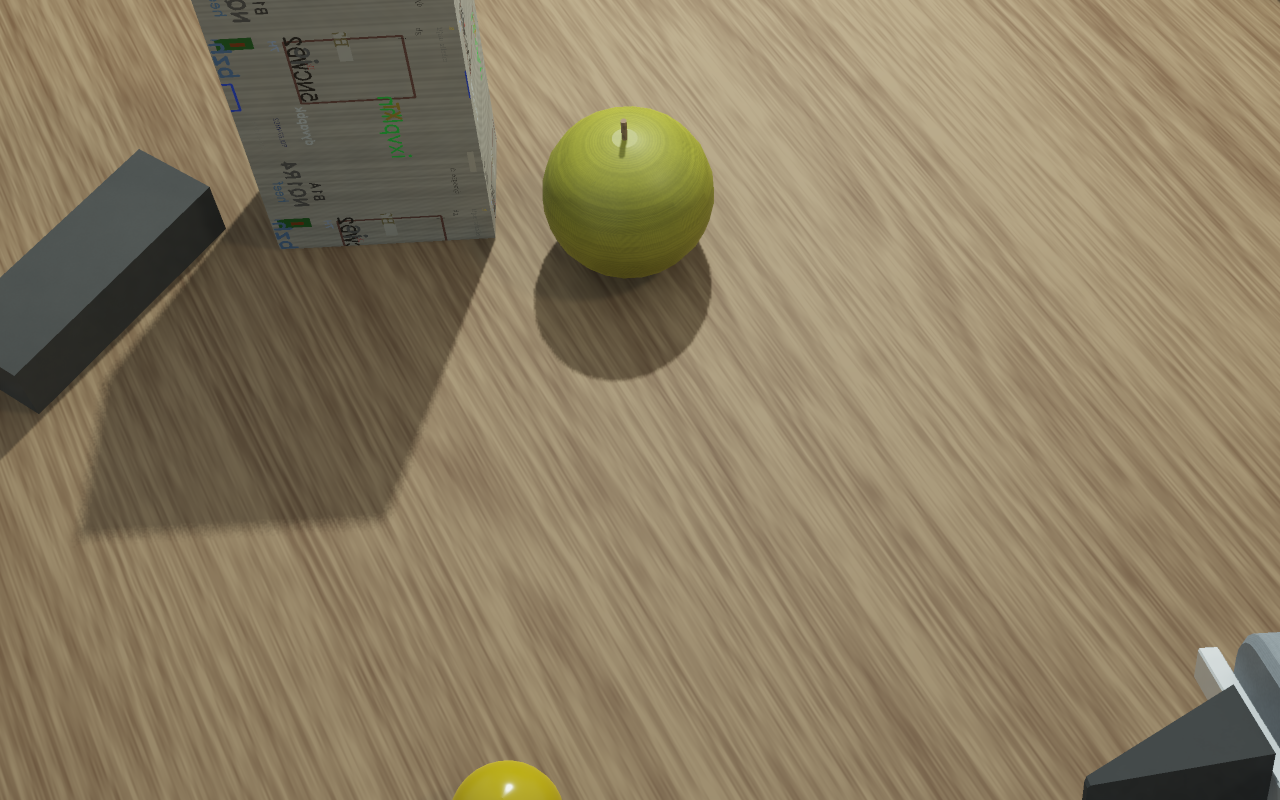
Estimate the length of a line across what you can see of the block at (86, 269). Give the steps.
True size ≈ 5.1 cm
Opposite edges: (49, 232), (135, 318)
Apparent size = √((135 − 49)² + (318 − 232)²) = 122 px
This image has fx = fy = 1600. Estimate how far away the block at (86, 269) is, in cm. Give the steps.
Distance from the camera = focal length × true size / apparent size = 1600 × 5.1 / 122 = 66.9 cm
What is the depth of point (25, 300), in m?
0.666
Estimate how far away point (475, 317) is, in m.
0.688
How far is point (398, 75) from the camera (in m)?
0.626
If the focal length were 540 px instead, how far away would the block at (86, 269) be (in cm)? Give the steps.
Distance from the camera = focal length × true size / apparent size = 540 × 5.1 / 122 = 22.6 cm
